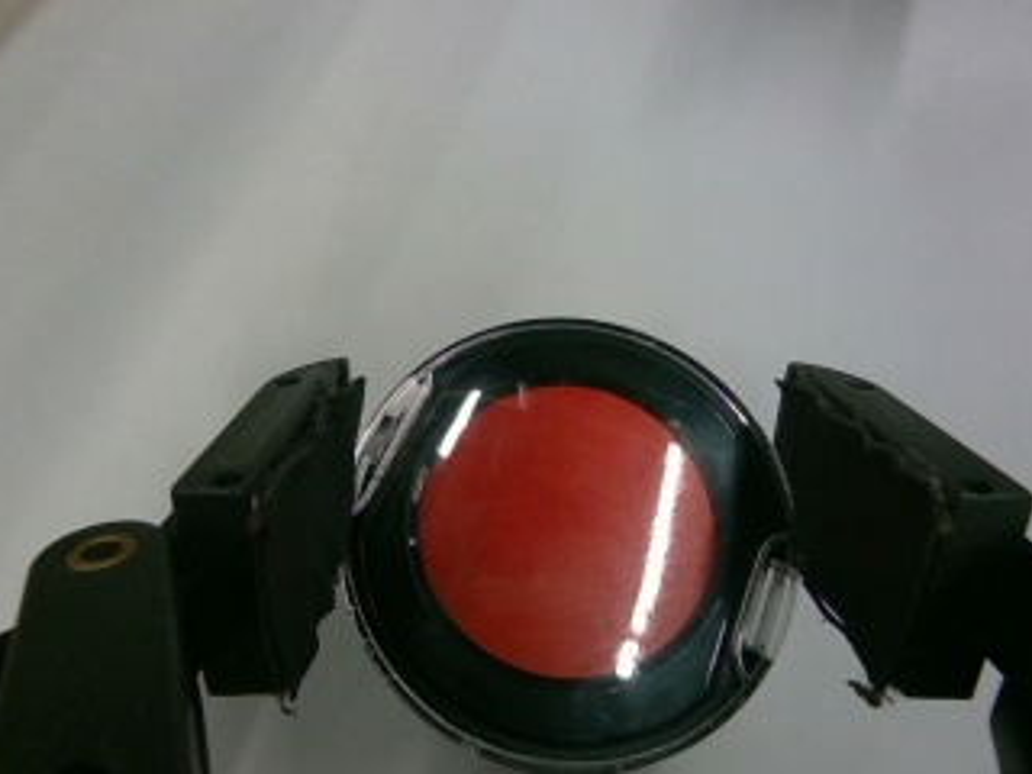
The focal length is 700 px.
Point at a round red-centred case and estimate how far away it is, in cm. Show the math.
Location: (565, 546)
Edges: (349, 543), (788, 543)
Apparent size = 788 - 349 = 439 px
Real size ~ 5.2 cm
Depth = focal length * real size / apparent size = 700 * 5.2 / 439 = 8.3 cm
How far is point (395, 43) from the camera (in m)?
0.216
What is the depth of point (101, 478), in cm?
15.6
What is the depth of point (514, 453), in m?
0.085
